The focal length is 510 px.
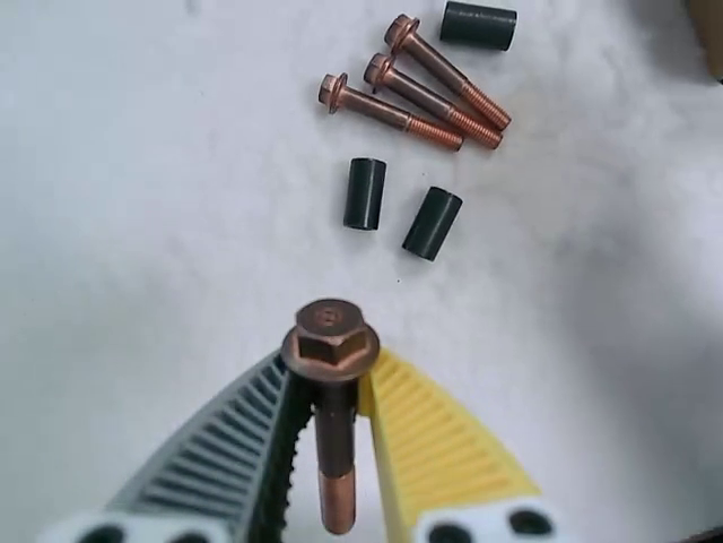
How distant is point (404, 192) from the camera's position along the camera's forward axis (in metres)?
0.269

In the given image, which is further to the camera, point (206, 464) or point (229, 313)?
point (229, 313)

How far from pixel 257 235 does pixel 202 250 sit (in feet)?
0.105

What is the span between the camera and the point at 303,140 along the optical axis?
0.904ft

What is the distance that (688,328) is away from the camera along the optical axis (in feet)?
0.821

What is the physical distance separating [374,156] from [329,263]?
0.062 metres

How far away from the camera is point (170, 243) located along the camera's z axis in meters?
0.285

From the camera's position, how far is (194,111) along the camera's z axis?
28.3 centimetres

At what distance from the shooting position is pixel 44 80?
29.3 centimetres

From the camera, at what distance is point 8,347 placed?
0.296 m

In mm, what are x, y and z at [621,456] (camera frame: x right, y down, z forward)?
(129, 90, 255)

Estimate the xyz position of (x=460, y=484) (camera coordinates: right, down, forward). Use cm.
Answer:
(1.6, 3.5, 8.6)

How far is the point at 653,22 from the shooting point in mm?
251

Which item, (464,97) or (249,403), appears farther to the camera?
(464,97)

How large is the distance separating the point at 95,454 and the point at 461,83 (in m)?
0.284

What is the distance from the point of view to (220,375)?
0.281 metres

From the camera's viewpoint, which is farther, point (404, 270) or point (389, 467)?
point (404, 270)

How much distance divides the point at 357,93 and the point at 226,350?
0.154 metres

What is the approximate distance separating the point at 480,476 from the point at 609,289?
0.200 m

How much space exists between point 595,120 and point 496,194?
0.060m

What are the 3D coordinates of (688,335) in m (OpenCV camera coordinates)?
(0.159, 0.030, 0.250)
